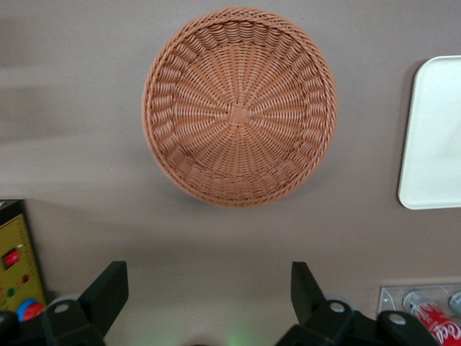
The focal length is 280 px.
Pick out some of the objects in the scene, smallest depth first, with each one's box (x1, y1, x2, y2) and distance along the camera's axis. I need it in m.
- round wicker basket: [143, 7, 336, 207], 0.455 m
- yellow control box: [0, 200, 45, 321], 0.493 m
- white plastic tray: [398, 56, 461, 209], 0.510 m
- red soda can: [403, 290, 461, 346], 0.549 m

